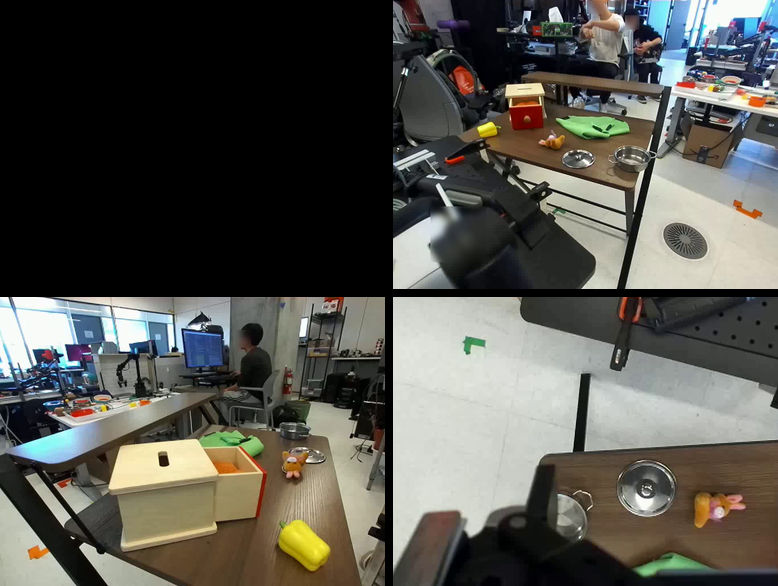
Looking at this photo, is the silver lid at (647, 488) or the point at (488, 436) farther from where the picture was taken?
The point at (488, 436).
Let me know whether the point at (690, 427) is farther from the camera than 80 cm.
Yep.
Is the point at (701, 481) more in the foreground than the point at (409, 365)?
Yep.
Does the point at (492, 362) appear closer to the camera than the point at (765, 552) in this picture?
Nope.
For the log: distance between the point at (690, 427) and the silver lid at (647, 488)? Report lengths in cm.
71.9 cm.
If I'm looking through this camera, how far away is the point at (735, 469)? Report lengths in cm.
66.3 cm.
